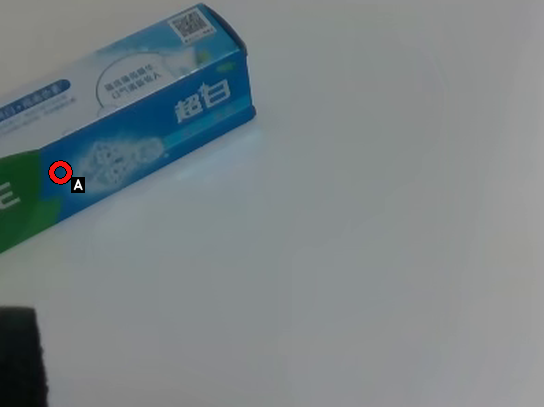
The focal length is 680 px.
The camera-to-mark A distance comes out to 391 mm.
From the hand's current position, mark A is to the left.
